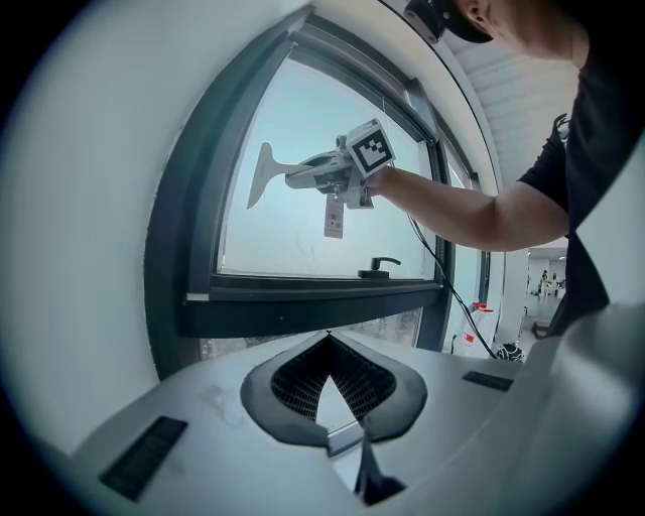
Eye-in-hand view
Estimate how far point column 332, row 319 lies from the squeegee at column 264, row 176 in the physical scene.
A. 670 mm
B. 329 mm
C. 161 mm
B
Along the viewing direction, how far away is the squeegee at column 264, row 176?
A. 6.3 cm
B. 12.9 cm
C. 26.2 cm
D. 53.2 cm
C
